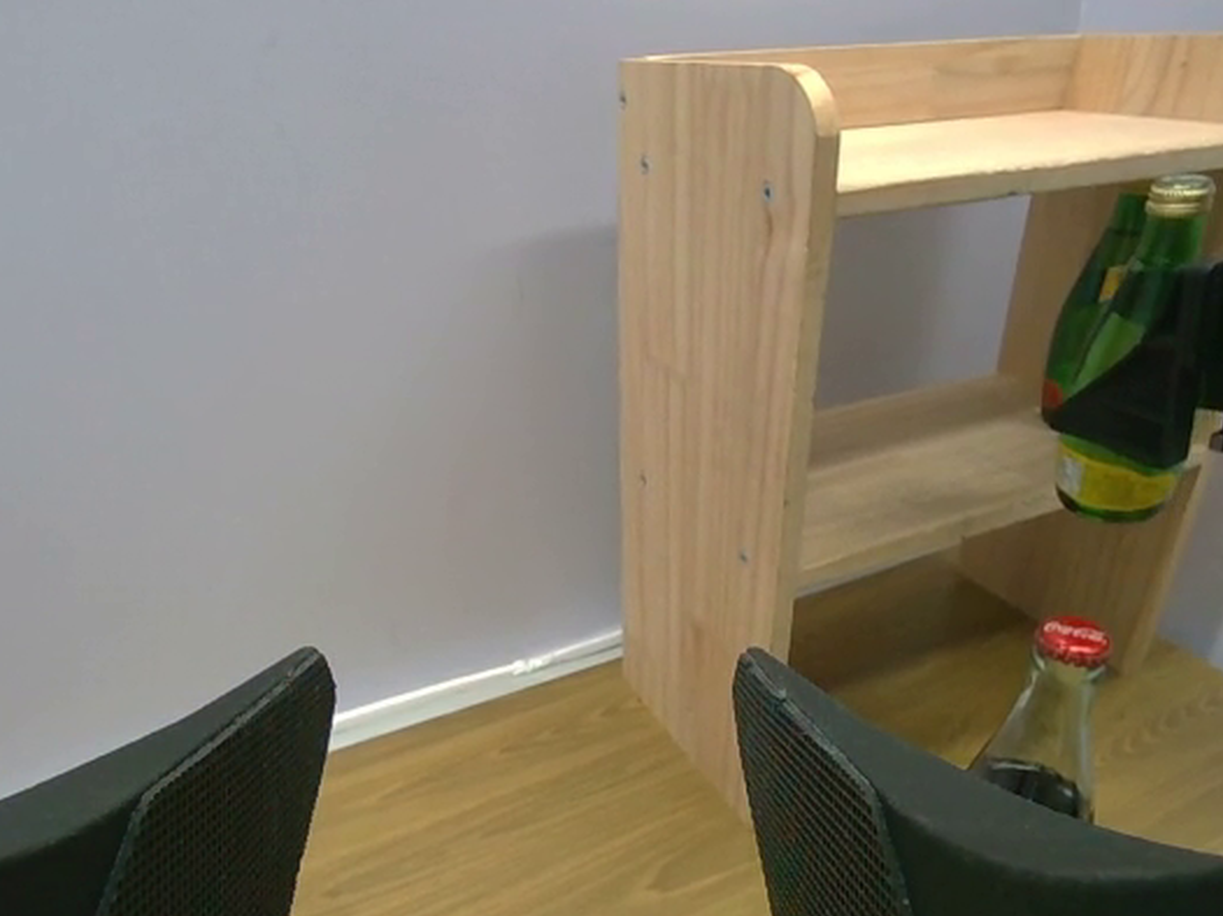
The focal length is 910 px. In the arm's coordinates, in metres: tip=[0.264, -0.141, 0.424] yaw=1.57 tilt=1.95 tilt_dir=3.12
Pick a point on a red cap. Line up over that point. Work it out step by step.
Red cap: at (1075, 640)
Spot straight below the gripper: below the picture
Offset right in the picture ≈ 0.203 m
Offset up in the picture ≈ 0.175 m
Picture right, in the arm's axes = (cos(yaw), sin(yaw)) = (cos(1.57), sin(1.57)) = (0.001, 1.000)
Picture up, in the arm's axes = (-sin(yaw), cos(yaw)) = (-1.000, 0.001)
Move = offset right × picture right + offset up × picture up = 0.203 × (0.001, 1.000) + 0.175 × (-1.000, 0.001) = (-0.175, 0.203) m
Target = tip + move = (0.264, -0.141) + (-0.175, 0.203) = (0.089, 0.062) m
Length of the move = √((-0.175)² + 0.203²) = 0.268 m
Already lined up (within 0.02 m)? 0.268 ≥ 0.02, so no
